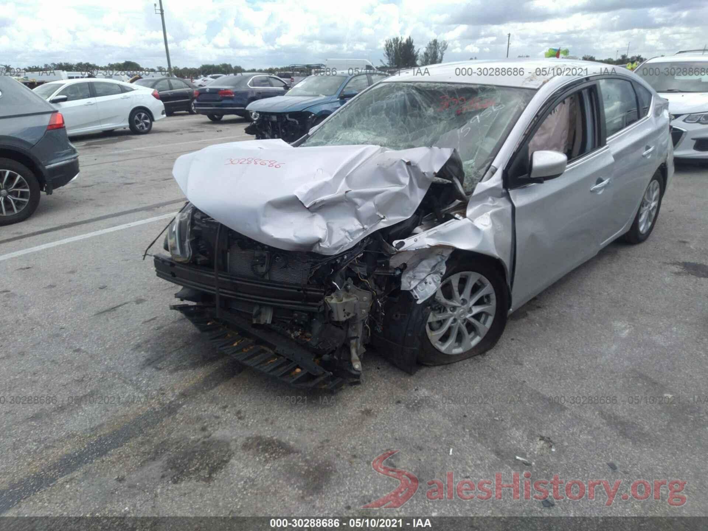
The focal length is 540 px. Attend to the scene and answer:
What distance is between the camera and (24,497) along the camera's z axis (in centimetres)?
242

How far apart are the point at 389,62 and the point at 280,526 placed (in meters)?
49.4

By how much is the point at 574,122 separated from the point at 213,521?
3495 millimetres

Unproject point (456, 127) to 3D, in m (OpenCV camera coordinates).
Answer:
(0.71, -0.95, 3.70)

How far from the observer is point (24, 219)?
664cm

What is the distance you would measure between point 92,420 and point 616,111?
451 cm

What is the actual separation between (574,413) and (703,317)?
188 cm

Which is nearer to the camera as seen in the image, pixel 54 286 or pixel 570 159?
pixel 570 159

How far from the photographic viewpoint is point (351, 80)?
505 inches

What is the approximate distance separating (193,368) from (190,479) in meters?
0.97

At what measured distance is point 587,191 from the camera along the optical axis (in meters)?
3.95

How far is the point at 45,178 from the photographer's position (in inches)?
264

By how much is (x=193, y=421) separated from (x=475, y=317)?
5.92 feet

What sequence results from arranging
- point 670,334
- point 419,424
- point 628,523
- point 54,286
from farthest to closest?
point 54,286
point 670,334
point 419,424
point 628,523

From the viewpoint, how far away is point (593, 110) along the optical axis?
13.5ft

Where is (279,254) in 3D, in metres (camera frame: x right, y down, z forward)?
(-0.40, -0.06, 2.90)

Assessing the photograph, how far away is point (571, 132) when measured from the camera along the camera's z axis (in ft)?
12.9

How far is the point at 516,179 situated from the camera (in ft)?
11.0

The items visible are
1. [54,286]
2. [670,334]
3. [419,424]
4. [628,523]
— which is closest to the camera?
[628,523]

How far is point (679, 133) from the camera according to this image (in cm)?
861

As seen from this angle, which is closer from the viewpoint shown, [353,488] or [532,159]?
[353,488]

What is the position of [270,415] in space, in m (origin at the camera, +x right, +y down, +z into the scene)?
(-0.46, 0.82, 2.96)
